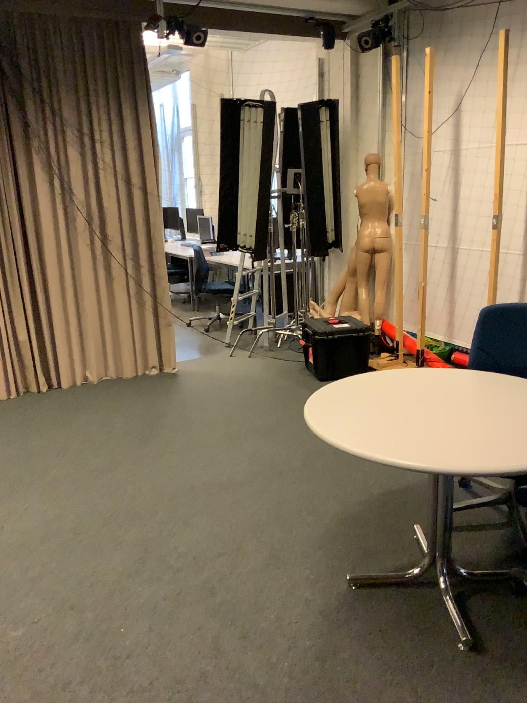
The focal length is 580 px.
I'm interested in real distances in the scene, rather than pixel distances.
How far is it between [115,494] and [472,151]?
11.1ft

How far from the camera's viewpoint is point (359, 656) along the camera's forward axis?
1923 millimetres

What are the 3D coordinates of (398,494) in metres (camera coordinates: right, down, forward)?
(0.68, 0.75, 2.90)

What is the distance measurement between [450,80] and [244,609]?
13.3 feet

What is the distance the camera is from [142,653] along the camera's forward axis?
6.46ft

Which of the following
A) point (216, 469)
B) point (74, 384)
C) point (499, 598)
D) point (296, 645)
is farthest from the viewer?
point (74, 384)

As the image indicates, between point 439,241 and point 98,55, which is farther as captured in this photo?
point 439,241

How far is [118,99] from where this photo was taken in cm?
448

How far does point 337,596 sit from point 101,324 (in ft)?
10.6

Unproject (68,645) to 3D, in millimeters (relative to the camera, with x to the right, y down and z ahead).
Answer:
(-670, 1043, 2018)

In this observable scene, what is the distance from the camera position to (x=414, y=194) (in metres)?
4.64

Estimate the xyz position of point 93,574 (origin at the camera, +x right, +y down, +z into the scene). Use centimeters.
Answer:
(-69, 94, 239)

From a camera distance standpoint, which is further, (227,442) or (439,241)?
(439,241)

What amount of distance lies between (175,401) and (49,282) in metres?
1.36

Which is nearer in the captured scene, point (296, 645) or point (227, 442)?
point (296, 645)

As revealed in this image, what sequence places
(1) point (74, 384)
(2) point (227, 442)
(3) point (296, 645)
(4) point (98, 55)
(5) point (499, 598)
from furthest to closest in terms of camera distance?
(1) point (74, 384), (4) point (98, 55), (2) point (227, 442), (5) point (499, 598), (3) point (296, 645)

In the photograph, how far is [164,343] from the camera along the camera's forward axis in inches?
195

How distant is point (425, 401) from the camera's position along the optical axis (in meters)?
2.15

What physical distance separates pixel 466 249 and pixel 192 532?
312 cm

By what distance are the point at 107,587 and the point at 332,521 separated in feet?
3.36

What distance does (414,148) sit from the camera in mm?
4598

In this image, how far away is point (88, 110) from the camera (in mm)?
4395

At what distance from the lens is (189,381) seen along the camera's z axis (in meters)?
4.75
